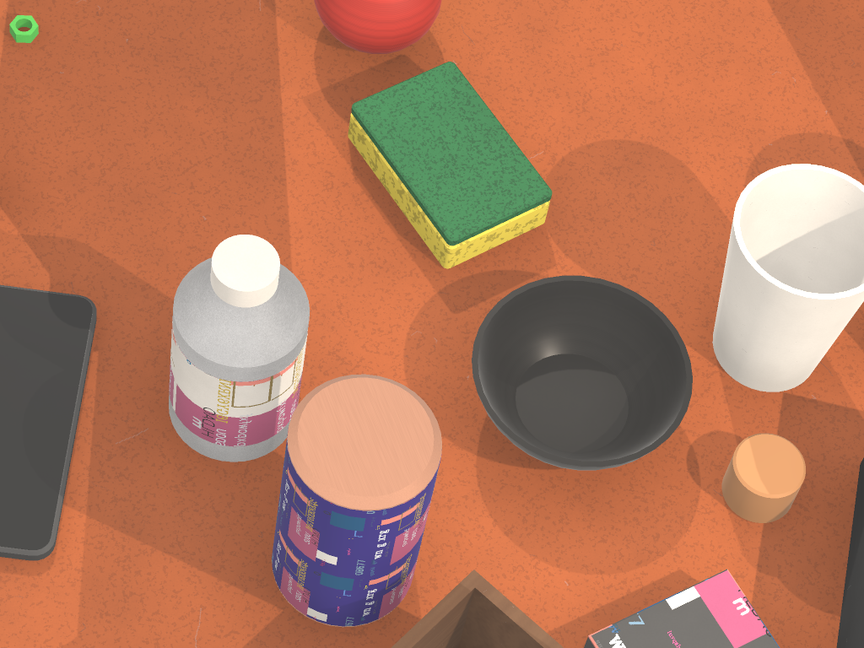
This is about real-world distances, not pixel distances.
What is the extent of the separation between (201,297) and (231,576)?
13.5 centimetres

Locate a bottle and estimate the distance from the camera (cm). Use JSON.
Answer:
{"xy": [237, 351], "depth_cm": 112.8}

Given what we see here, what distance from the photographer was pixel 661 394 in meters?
1.23

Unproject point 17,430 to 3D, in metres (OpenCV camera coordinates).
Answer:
(-0.194, 0.050, 1.190)

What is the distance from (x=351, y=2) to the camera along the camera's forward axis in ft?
4.25

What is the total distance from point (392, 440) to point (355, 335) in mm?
177

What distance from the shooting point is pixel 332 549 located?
3.602ft

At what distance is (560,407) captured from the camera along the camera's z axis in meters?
1.23

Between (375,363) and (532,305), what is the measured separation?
8.1 cm

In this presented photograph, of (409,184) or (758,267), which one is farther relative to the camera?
(409,184)

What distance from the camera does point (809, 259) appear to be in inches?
49.19

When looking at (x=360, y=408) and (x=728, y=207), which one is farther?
(x=728, y=207)

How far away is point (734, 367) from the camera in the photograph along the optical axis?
125.0 cm

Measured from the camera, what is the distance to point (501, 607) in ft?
3.61

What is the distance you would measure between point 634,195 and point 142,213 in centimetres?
25.3

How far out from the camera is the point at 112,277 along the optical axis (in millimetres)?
1251

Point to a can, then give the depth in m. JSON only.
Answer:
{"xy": [354, 499], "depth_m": 1.063}

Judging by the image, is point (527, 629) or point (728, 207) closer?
point (527, 629)

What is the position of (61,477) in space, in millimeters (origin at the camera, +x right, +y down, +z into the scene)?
(-172, 71, 1179)
